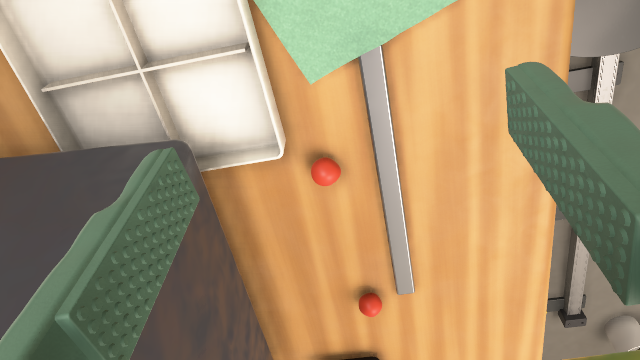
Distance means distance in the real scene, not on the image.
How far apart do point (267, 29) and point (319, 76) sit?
0.192ft

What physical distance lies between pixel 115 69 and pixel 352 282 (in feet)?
1.105

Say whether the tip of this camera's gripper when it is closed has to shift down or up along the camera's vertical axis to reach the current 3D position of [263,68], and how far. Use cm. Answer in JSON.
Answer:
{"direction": "up", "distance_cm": 8.0}

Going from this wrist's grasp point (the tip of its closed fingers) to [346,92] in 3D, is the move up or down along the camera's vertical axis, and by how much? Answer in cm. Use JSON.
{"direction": "up", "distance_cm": 6.5}

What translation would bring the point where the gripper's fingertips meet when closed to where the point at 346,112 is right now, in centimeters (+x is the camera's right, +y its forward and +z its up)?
(1.9, 27.1, 4.9)

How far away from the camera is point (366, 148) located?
0.437 metres

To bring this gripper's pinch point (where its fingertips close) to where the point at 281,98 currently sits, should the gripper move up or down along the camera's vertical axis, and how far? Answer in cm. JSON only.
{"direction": "up", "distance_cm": 6.1}

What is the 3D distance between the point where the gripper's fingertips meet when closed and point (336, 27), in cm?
25.5

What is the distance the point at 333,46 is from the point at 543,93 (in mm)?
287

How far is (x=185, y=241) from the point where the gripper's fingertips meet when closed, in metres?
0.237

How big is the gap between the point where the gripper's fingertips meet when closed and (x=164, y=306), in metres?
0.214

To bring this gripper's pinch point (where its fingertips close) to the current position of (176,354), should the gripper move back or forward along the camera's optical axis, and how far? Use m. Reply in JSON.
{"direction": "forward", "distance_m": 0.168}

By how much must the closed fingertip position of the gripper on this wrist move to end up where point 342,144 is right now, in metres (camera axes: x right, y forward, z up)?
(0.016, 0.289, 0.021)

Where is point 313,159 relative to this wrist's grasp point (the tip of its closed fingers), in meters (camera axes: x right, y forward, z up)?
(-0.012, 0.299, 0.007)

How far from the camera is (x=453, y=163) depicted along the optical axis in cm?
44.3

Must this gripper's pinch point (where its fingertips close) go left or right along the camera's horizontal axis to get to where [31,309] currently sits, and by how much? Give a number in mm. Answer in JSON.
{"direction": "left", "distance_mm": 66}

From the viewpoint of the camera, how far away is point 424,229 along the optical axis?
489mm

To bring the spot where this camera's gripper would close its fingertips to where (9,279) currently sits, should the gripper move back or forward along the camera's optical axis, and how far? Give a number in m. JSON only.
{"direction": "forward", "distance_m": 0.132}

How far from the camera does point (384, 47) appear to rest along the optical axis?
383mm

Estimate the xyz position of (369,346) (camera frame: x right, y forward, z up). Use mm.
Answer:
(65, 600, -220)
